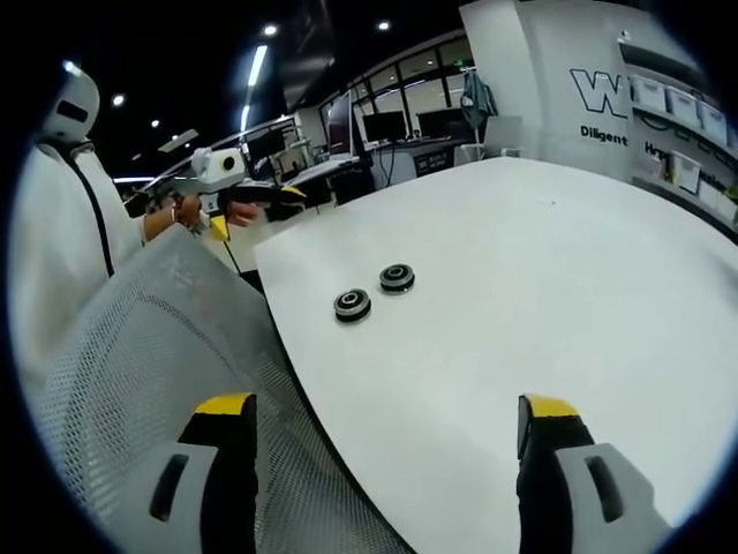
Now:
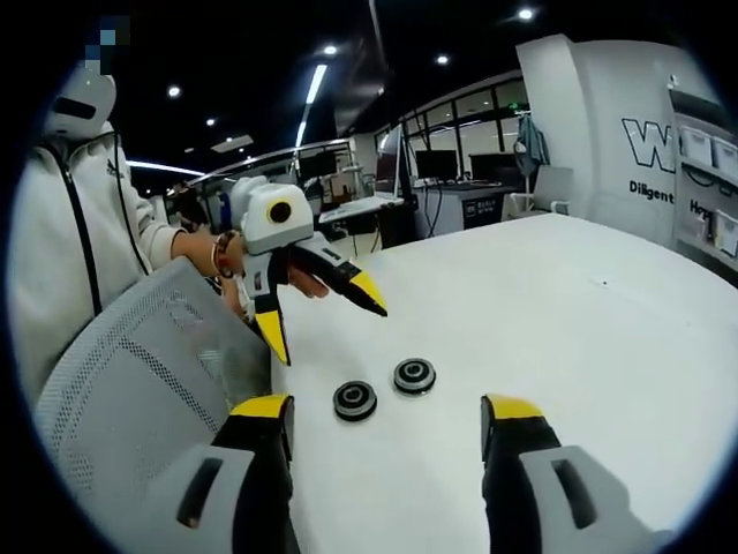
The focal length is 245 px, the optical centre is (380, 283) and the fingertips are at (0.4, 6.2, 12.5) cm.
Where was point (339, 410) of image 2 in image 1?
[339, 312]
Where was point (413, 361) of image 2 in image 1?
[394, 266]
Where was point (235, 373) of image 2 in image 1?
[238, 316]
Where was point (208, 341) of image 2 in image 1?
[211, 291]
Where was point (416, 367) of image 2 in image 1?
[397, 269]
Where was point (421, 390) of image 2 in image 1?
[403, 287]
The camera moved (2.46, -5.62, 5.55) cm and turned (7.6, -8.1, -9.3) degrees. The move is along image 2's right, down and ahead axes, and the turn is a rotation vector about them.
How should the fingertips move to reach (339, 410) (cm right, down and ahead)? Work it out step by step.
Same point in image 1: (339, 312)
Lens distortion: too large to triangulate
Estimated depth: about 20.8 cm
Right of the camera: about -3.8 cm
Down from the camera: about 12.1 cm
Offset = (right, down, depth) - fingertips = (-3.8, 12.1, 20.8) - (0.4, 6.2, 12.5) = (-4.2, 5.9, 8.3) cm
Is that point where the fingertips would close? no
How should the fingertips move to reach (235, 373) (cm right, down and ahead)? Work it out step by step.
Same point in image 1: (238, 316)
Lens distortion: too large to triangulate
Estimated depth: about 25.2 cm
Right of the camera: about -18.0 cm
Down from the camera: about 11.3 cm
Offset = (right, down, depth) - fingertips = (-18.0, 11.3, 25.2) - (0.4, 6.2, 12.5) = (-18.4, 5.1, 12.7) cm
Is that point where the fingertips would close? no
